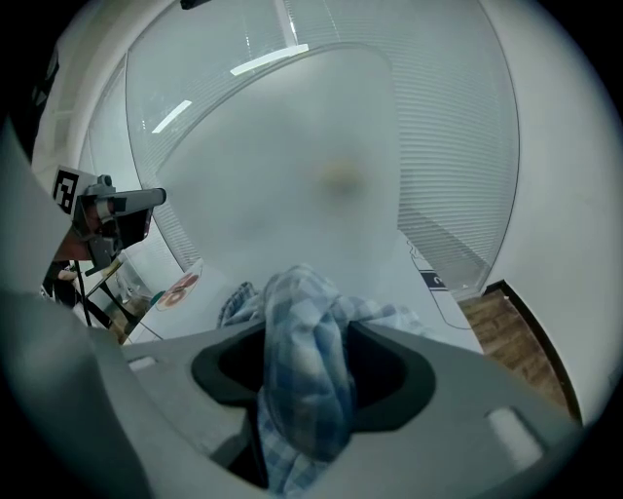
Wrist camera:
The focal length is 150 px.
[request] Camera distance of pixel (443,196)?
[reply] 49.2 centimeters
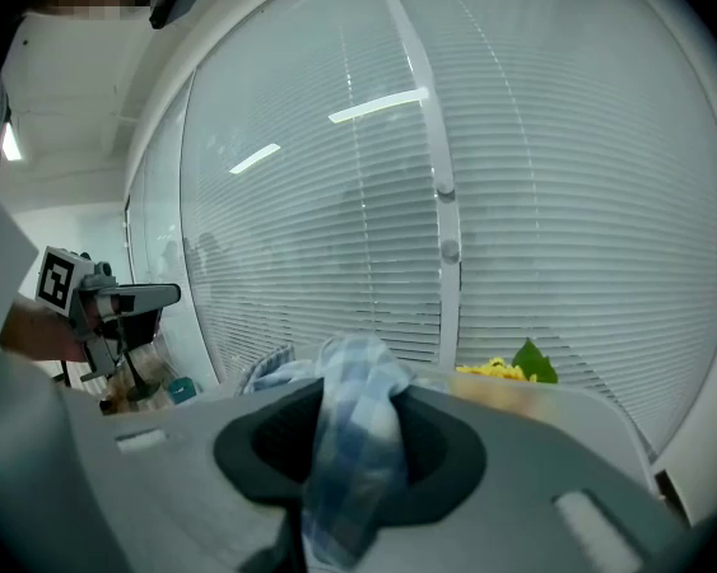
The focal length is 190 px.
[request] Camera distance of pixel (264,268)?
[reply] 55.2 centimeters
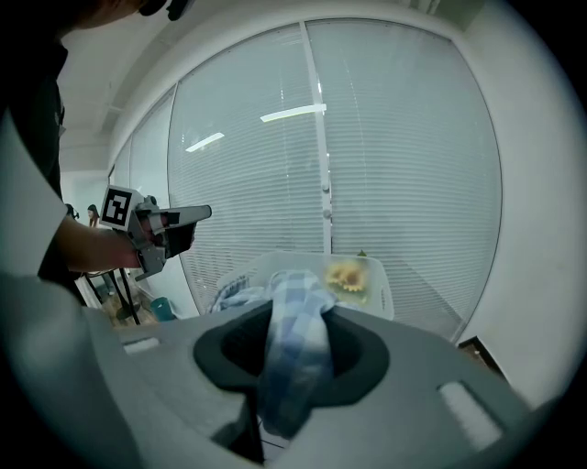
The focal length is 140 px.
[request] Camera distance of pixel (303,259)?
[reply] 46.8 centimeters
